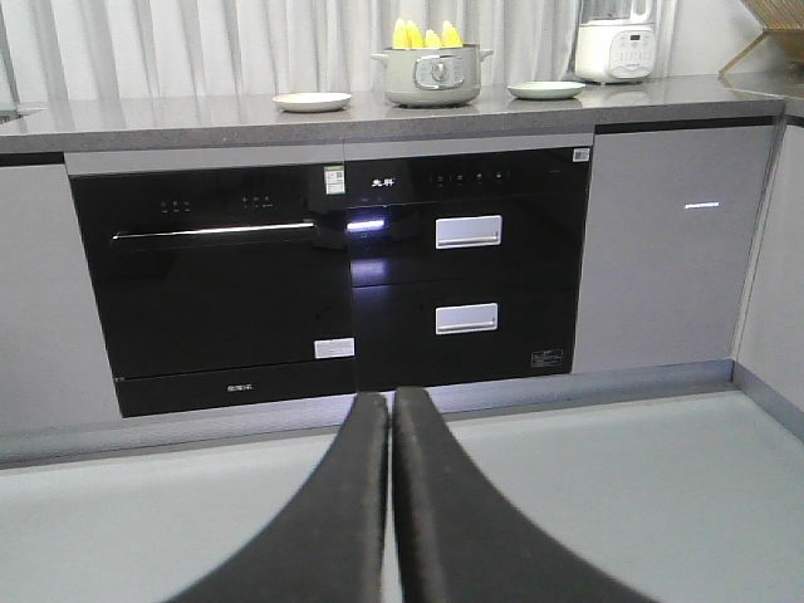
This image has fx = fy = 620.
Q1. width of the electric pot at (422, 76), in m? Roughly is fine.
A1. 0.13 m wide.

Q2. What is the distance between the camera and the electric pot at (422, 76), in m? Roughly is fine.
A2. Estimated at 1.46 m.

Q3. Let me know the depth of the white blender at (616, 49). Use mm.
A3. 1815 mm.

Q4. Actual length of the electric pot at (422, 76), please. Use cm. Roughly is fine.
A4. About 23 cm, I think.

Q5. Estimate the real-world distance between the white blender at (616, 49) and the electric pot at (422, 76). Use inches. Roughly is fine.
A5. Looks like 28 in.

